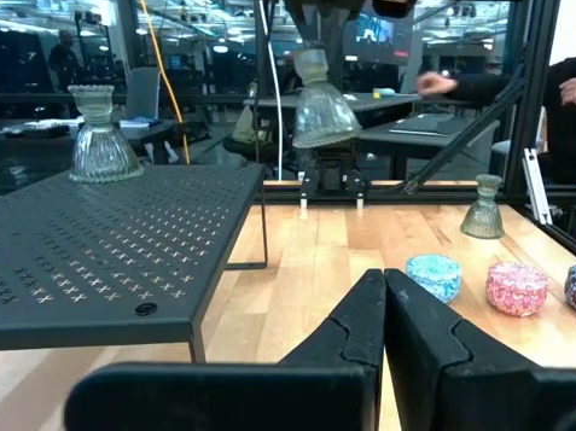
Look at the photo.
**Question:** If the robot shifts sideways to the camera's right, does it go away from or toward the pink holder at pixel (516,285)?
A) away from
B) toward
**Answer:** B)

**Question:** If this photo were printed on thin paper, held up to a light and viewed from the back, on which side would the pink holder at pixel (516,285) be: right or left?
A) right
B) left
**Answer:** B)

